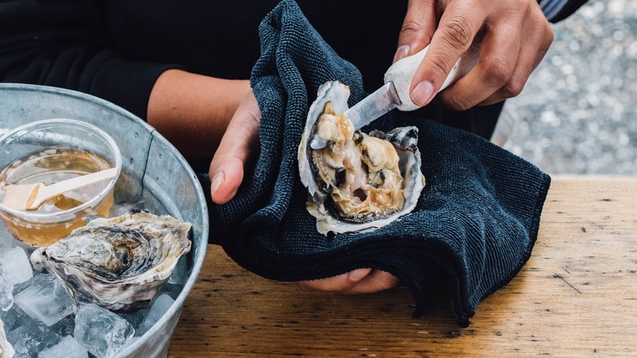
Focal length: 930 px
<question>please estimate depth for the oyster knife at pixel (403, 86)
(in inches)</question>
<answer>25.2 inches</answer>
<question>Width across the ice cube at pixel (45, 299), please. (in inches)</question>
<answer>1.1 inches</answer>
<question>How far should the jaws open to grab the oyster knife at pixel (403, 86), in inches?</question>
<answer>1.3 inches</answer>
